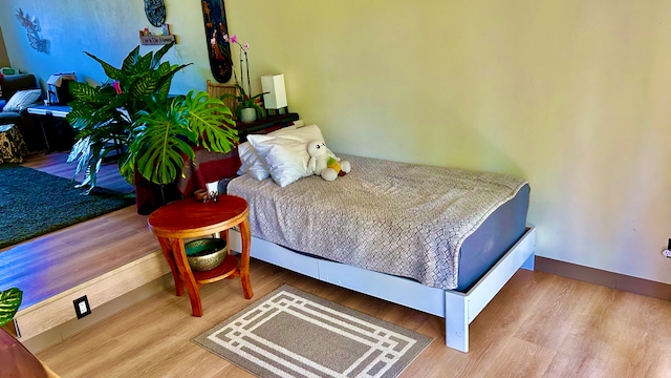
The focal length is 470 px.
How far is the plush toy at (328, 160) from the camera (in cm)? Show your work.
Edge pixels: (308, 143), (347, 173)
Real span ≈ 30.7 cm
Apparent span = √((347 - 308)² + (173 - 143)²) = 49 px
Depth = focal length · real span / apparent span = 470 · 30.7 / 49 = 294.5 cm
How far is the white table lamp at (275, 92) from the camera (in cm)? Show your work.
Edge pixels: (274, 74), (279, 111)
Real span ≈ 28.3 cm
Apparent span = √((279 - 274)² + (111 - 74)²) = 37 px
Depth = focal length · real span / apparent span = 470 · 28.3 / 37 = 359.5 cm
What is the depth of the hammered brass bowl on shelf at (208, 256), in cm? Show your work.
Edge pixels: (185, 253), (227, 253)
Real span ≈ 23.8 cm
Apparent span = 227 - 185 = 42 px
Depth = focal length · real span / apparent span = 470 · 23.8 / 42 = 266.3 cm
